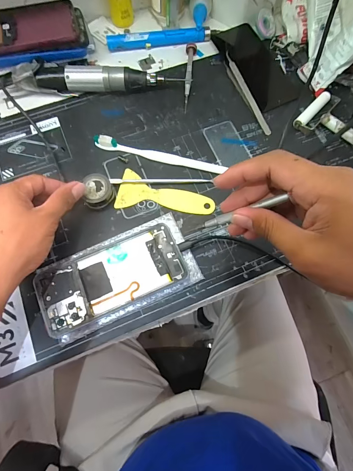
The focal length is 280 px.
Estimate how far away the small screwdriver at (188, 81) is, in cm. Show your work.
Edge pixels: (188, 44), (185, 112)
Physical span across the view ≈ 10.3 cm
Span in pixels = sqrt((188 - 185)^2 + (112 - 44)^2) = 68 px
Distance from the camera = focal length * physical span / span in pixels = 280 * 10.3 / 68 = 42.4 cm
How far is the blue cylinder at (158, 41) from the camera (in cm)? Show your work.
Edge pixels: (106, 44), (210, 33)
Physical span across the view ≈ 16.5 cm
Span in pixels = sqrt((210 - 106)^2 + (44 - 33)^2) = 105 px
Distance from the camera = focal length * physical span / span in pixels = 280 * 16.5 / 105 = 44.0 cm
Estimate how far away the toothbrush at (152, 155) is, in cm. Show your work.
Edge pixels: (94, 139), (222, 173)
Physical span across the view ≈ 17.9 cm
Span in pixels = sqrt((222 - 94)^2 + (173 - 139)^2) = 132 px
Distance from the camera = focal length * physical span / span in pixels = 280 * 17.9 / 132 = 38.0 cm
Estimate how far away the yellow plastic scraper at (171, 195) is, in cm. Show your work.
Edge pixels: (121, 184), (211, 214)
Physical span across the view ≈ 12.3 cm
Span in pixels = sqrt((211 - 121)^2 + (214 - 184)^2) = 95 px
Distance from the camera = focal length * physical span / span in pixels = 280 * 12.3 / 95 = 36.3 cm
